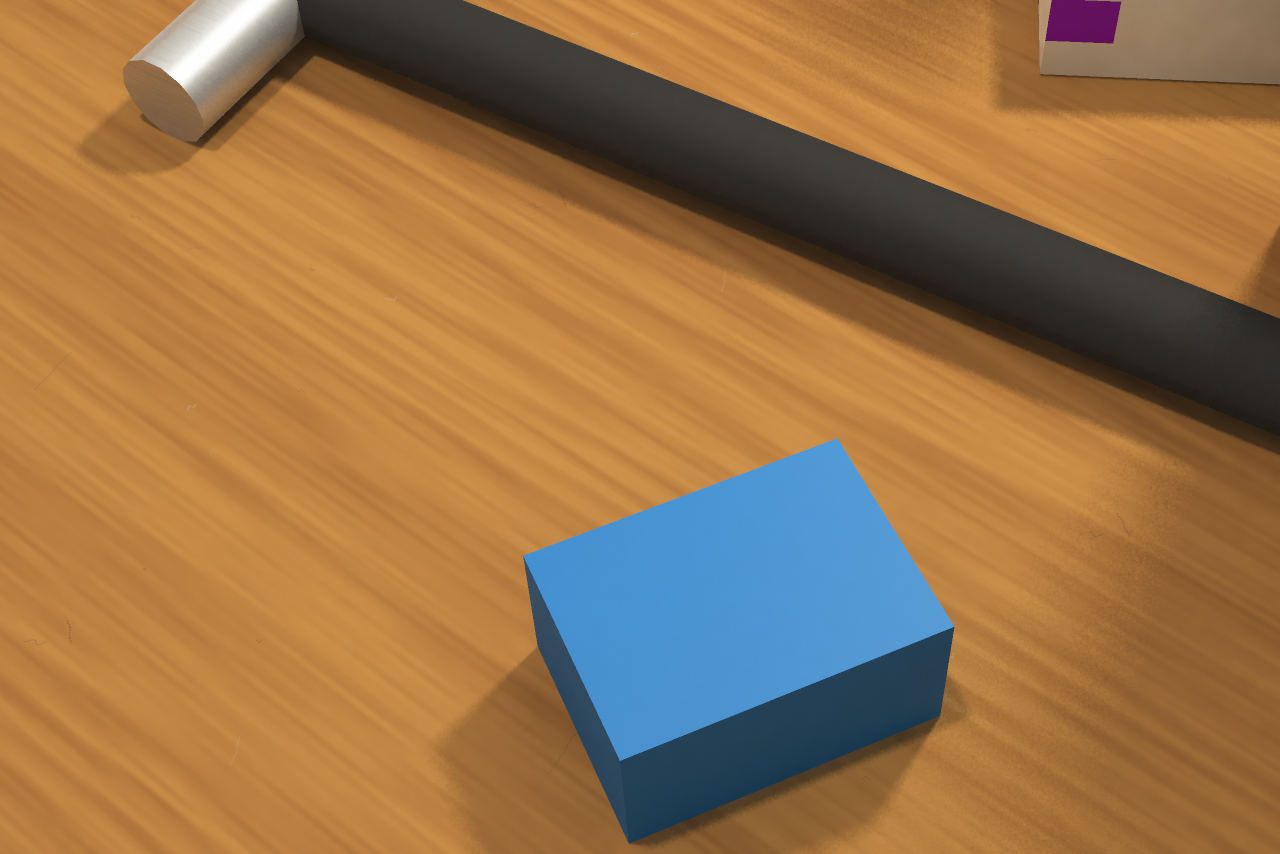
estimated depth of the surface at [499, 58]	20 inches
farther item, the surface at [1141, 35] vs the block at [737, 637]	the surface at [1141, 35]
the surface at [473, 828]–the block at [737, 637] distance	3 inches
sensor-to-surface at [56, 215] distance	20 inches
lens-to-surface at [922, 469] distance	18 inches
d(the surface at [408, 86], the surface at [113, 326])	4 inches
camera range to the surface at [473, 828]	16 inches
